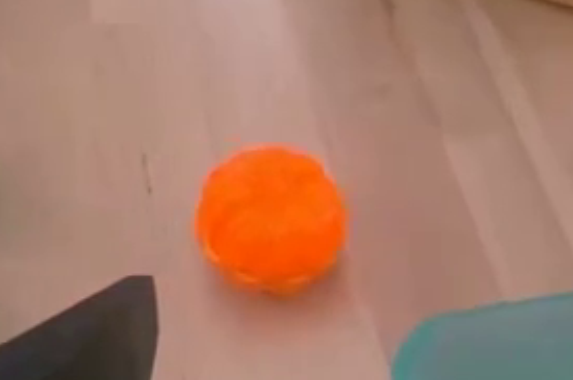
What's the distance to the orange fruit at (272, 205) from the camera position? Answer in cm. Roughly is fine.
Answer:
About 23 centimeters.
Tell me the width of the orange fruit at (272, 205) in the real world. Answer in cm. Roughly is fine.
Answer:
About 5 centimeters.
